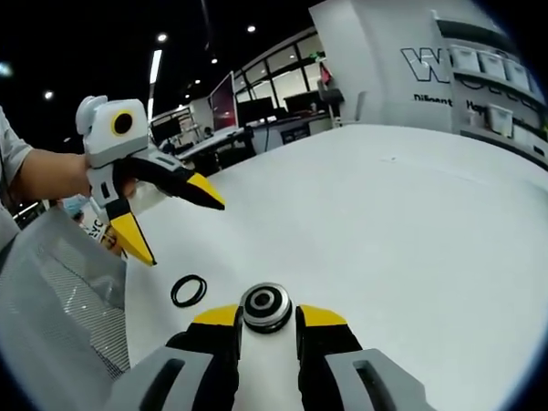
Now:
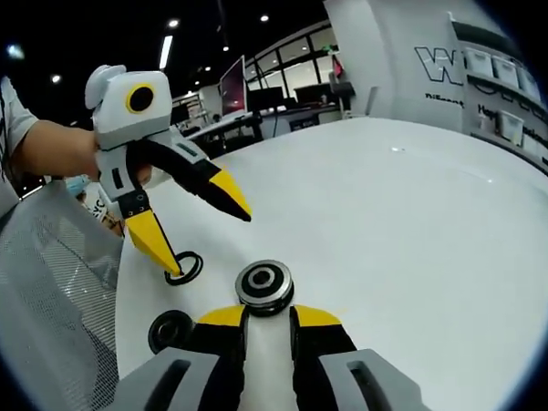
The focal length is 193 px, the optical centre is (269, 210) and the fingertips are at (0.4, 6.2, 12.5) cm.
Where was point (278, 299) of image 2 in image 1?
[278, 318]
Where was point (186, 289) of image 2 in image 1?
[193, 310]
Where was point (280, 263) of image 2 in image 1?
[278, 285]
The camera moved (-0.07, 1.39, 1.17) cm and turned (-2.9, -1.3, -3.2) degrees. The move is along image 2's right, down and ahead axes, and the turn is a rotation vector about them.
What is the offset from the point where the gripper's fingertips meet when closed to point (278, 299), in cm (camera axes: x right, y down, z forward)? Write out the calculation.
Match in image 1: (278, 318)
Lens distortion: too large to triangulate
Depth by eye ~ 11.9 cm
Right of the camera ~ 0.6 cm
Down from the camera ~ 6.0 cm
From the fingertips = (right, down, depth) - fingertips = (0.6, 6.0, 11.9) - (0.4, 6.2, 12.5) = (0.2, -0.2, -0.6) cm
Between the fingers? yes
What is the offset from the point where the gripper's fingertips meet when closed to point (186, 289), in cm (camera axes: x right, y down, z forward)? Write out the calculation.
Match in image 1: (193, 310)
Lens distortion: too large to triangulate
Depth by eye ~ 15.9 cm
Right of the camera ~ -7.8 cm
Down from the camera ~ 7.4 cm
From the fingertips = (right, down, depth) - fingertips = (-7.8, 7.4, 15.9) - (0.4, 6.2, 12.5) = (-8.2, 1.2, 3.4) cm
Between the fingers? no
